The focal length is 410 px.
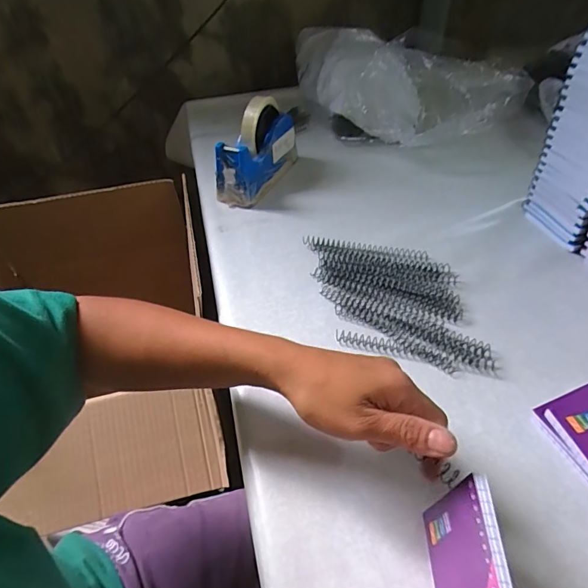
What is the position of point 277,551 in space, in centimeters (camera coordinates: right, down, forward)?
(-1.2, 17.9, 30.0)

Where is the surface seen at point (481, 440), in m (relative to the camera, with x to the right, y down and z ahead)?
(0.152, 0.119, 0.358)

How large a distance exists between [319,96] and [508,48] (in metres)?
0.650

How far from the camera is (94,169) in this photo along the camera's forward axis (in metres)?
0.990

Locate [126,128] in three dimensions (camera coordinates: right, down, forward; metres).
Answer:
(-0.381, -0.377, 0.889)

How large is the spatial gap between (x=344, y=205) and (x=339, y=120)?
0.202 m

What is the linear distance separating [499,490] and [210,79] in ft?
3.260

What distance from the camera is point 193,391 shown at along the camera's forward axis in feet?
1.734

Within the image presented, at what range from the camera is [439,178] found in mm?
621

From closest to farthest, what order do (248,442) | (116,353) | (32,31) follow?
1. (116,353)
2. (248,442)
3. (32,31)

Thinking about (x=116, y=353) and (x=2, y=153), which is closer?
(x=116, y=353)

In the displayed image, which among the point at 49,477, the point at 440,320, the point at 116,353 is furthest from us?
the point at 49,477

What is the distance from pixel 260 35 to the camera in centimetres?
97.6

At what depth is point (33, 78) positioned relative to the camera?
2.679 ft

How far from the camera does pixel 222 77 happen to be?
97.2 centimetres

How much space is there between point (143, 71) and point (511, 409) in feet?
2.748

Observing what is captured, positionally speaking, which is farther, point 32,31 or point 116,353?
point 32,31

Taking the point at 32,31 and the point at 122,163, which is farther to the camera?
the point at 122,163

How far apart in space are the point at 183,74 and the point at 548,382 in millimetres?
931

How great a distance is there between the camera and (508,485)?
33.5cm

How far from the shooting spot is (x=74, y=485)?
0.492 m

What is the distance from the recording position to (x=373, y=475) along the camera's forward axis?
1.118 feet

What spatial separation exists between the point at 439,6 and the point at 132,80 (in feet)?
2.275
